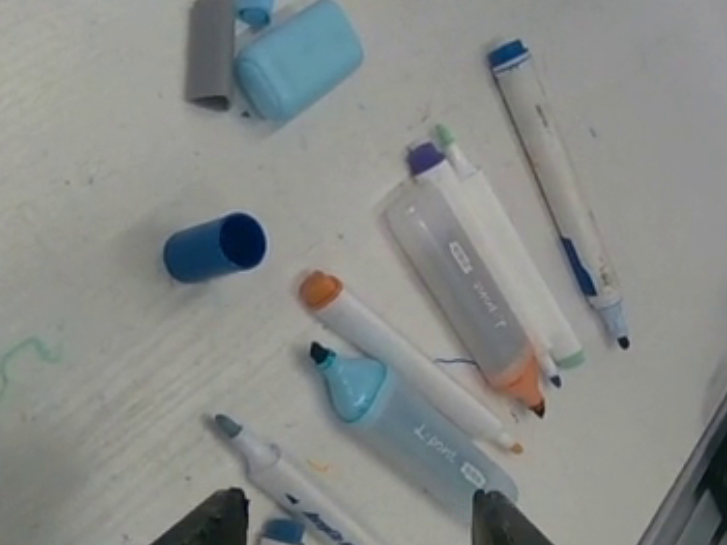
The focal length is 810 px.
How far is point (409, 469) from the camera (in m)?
0.27
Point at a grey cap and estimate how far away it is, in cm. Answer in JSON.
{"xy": [212, 40], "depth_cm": 22.7}
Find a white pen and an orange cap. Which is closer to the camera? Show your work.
White pen: at (510, 61), depth ≈ 30.6 cm
Orange cap: at (317, 293), depth ≈ 25.0 cm
Comparison: 25.0 < 30.6
Answer: orange cap
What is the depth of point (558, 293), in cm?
33.7
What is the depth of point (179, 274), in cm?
22.1
